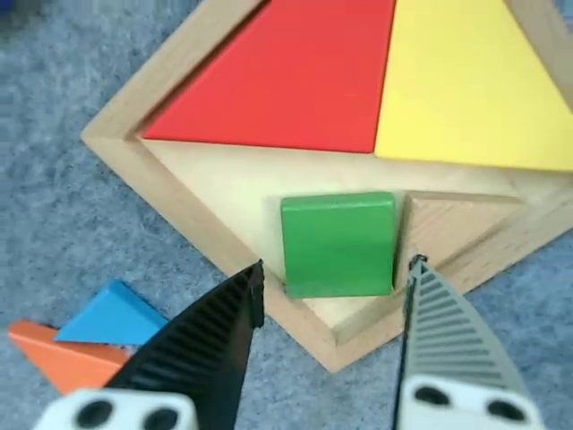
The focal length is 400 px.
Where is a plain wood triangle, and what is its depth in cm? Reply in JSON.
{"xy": [452, 223], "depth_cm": 12.8}
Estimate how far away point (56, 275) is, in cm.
15.1
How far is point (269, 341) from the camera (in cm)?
16.0
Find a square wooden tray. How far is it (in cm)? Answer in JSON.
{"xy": [133, 152], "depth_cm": 12.2}
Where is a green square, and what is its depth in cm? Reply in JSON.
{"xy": [338, 243], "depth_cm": 13.1}
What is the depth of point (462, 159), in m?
0.118
